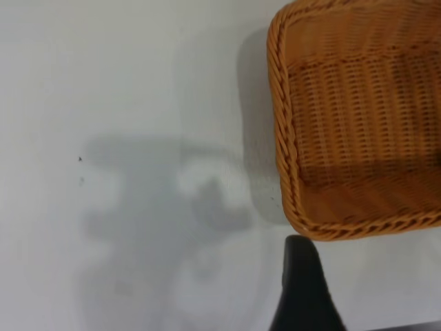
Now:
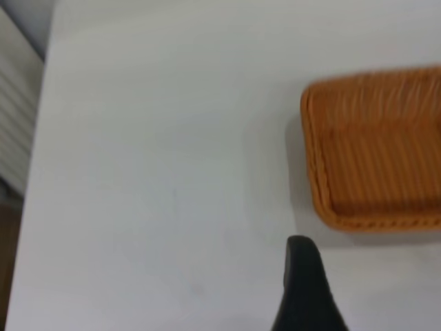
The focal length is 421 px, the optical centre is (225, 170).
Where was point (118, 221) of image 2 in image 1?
[1, 211]
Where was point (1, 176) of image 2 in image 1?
out of view
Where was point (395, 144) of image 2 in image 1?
[386, 82]
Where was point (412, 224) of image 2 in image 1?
[408, 223]
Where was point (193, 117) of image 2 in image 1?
[97, 39]
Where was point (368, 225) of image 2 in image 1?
[355, 230]
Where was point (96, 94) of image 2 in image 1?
out of view
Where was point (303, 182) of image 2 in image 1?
[262, 139]
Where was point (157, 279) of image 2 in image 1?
[70, 285]
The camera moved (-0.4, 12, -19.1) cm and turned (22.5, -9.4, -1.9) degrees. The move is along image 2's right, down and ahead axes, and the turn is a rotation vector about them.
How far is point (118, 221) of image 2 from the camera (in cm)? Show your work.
Match in image 1: (1, 211)
Lens distortion: small
Corrected for the turn = (1, 211) rotated by (-22.5, 9.4, 1.9) degrees = (59, 377)
Parallax in y = 377 − 221 = 156 px
Pixels from centre = 377 − 170 = 207 px
Depth = (focal length × move down − pixels from centre × move ahead) ÷ parallax = (421 × 12 − 207 × (-19.1)) ÷ 156 = (5052 − (-3953.7)) ÷ 156 = 9005.7 ÷ 156 = 57.7 cm
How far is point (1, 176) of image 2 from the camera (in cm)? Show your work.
Match in image 1: out of view, so can't triangulate
Depth by eye ≈ 88.0 cm
